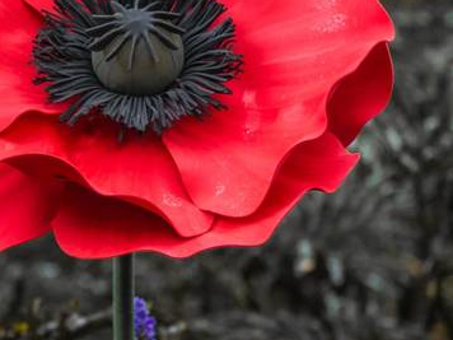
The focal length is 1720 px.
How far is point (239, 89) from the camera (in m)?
1.988
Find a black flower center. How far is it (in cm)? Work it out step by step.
Pixel: (136, 49)
Opposite edges: (34, 46), (238, 56)
Apparent span = √((238 − 34)² + (56 − 46)²) = 204 px
True span ≈ 23.0 cm
Distance from the camera = focal length × true span / apparent span = 1720 × 23.0 / 204 = 193.9 cm
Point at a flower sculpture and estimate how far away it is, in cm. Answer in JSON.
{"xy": [130, 63], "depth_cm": 188.9}
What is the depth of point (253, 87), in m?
1.985
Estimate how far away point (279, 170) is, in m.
1.896
